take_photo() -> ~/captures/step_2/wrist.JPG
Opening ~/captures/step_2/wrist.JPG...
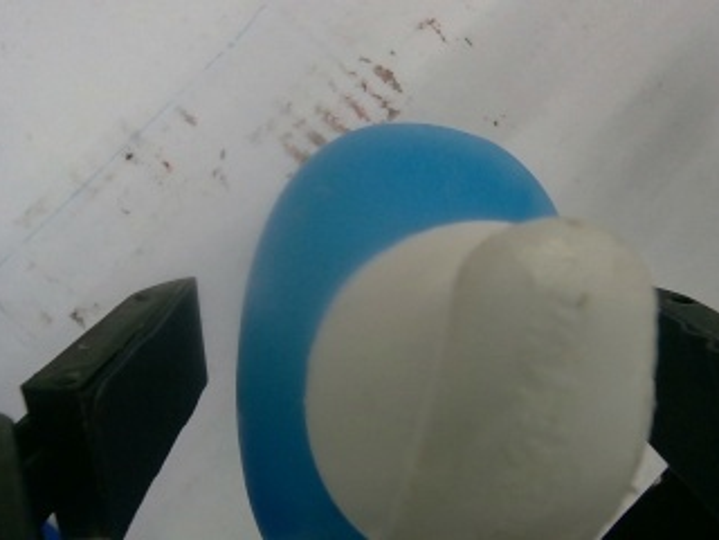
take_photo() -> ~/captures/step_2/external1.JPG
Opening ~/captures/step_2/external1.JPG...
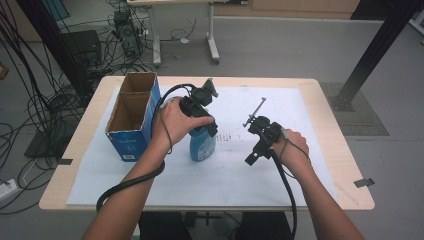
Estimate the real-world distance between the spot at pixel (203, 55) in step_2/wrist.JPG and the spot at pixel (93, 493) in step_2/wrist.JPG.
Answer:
20.9 cm.
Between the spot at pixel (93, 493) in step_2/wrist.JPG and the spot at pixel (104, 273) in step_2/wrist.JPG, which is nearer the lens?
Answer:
The spot at pixel (93, 493) in step_2/wrist.JPG.
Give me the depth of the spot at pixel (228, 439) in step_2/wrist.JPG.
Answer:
22.6 cm.
